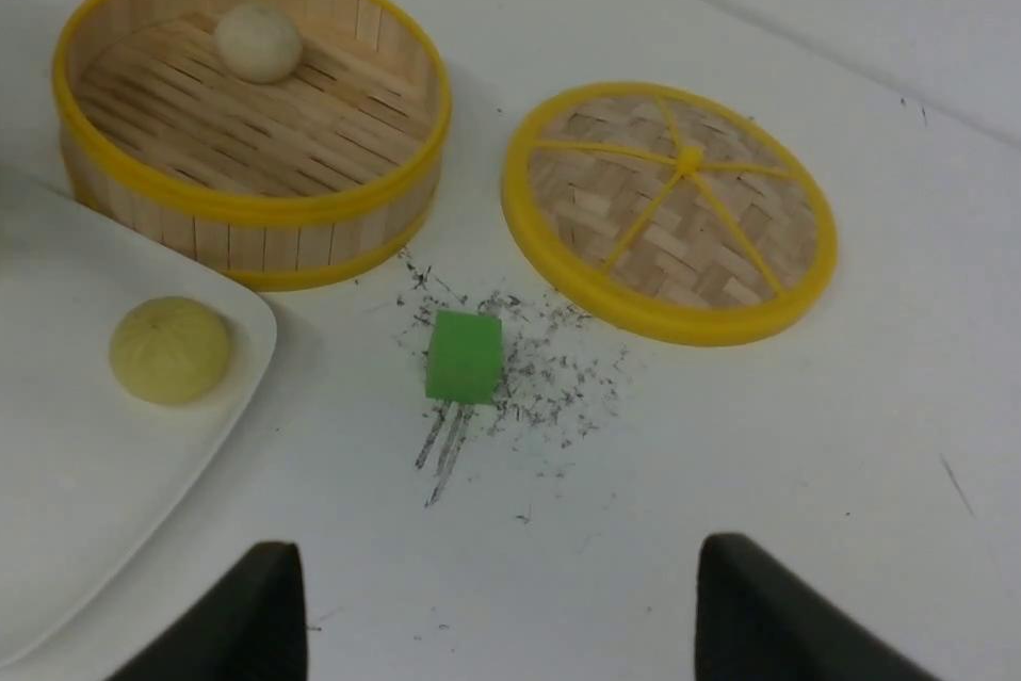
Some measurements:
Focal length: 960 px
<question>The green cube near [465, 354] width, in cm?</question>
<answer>Around 3.8 cm</answer>
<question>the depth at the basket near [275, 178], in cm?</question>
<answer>Around 55.8 cm</answer>
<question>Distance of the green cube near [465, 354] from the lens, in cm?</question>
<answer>Around 49.7 cm</answer>
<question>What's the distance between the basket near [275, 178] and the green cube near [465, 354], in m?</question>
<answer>Around 0.161 m</answer>
